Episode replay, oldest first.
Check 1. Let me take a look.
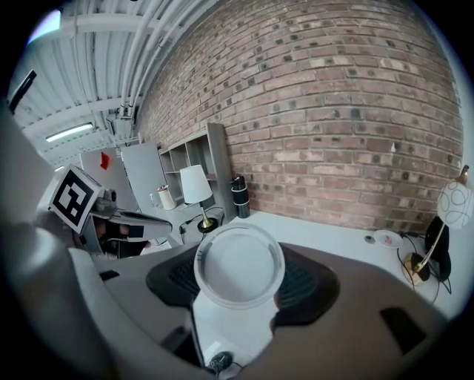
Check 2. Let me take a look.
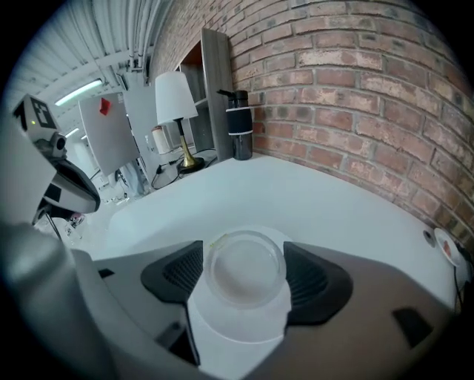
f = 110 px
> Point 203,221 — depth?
203 mm or so.
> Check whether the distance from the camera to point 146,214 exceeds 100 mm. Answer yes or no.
yes
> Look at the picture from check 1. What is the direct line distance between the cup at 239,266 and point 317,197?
About 545 mm apart.
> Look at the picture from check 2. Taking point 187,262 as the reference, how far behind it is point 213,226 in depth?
Depth difference is 125 mm.
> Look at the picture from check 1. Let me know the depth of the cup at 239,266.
Somewhere near 71 mm.
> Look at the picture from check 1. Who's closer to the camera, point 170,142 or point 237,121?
The nearer one is point 237,121.
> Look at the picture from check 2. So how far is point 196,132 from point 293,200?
roughly 642 mm
